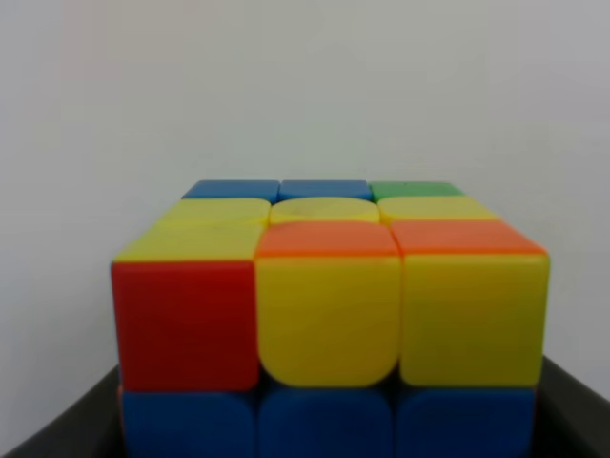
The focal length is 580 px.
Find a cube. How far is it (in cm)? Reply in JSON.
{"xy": [327, 274], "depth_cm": 7.2}
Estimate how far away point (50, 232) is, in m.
0.194
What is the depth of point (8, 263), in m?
0.198
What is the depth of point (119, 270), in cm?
7.2
